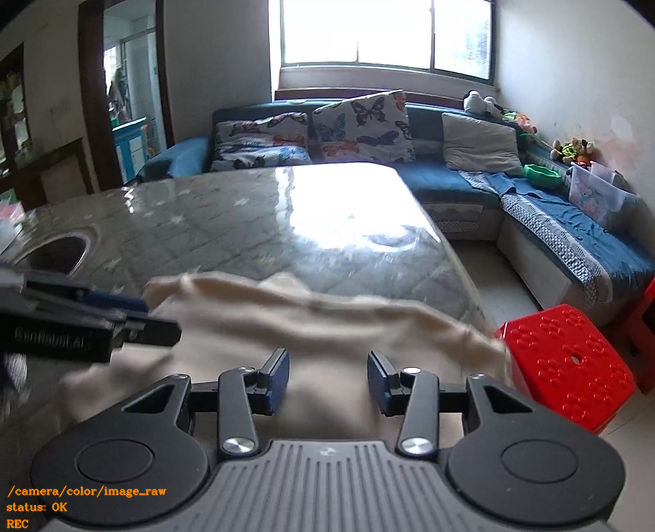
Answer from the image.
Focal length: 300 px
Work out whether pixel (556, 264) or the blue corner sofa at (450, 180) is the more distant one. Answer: the blue corner sofa at (450, 180)
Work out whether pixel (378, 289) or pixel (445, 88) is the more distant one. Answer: pixel (445, 88)
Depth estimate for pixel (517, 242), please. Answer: 1.30 metres
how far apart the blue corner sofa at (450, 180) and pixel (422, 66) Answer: 1.58 metres
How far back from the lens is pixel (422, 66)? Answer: 2.15 metres
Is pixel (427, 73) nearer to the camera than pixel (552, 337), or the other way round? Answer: pixel (552, 337)
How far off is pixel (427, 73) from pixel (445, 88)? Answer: 0.21 metres
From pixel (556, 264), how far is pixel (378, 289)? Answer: 1.18 metres
